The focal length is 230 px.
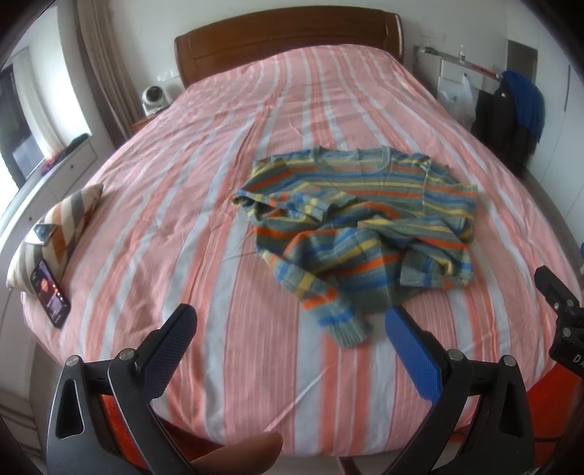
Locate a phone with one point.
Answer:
(50, 287)

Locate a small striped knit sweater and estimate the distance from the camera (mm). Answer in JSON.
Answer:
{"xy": [361, 219], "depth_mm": 298}

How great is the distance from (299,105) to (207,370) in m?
0.801

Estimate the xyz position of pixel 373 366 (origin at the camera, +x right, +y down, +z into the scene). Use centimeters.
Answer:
(8.5, 12.4, 19.2)

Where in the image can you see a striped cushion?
(58, 223)

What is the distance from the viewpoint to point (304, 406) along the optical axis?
0.176m

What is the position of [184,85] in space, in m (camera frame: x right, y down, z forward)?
(-0.846, -1.266, 1.364)

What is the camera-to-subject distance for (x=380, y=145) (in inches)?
18.09

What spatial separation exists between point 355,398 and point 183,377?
184mm

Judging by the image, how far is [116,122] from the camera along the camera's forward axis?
4.673 ft

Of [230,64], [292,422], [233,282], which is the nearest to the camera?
[292,422]

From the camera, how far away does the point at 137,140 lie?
2.450 feet

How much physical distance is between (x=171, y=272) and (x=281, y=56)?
1.485m

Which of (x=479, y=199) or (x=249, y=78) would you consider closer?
(x=479, y=199)

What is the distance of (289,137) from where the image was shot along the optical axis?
1.707 ft

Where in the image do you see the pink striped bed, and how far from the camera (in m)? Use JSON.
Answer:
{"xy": [182, 205], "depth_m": 0.395}

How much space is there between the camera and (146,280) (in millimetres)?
292

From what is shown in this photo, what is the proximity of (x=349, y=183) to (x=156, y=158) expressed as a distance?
56.1cm

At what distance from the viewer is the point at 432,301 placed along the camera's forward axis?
22.2cm

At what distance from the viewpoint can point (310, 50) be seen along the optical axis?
104.6 centimetres

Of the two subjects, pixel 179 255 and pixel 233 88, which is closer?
pixel 179 255
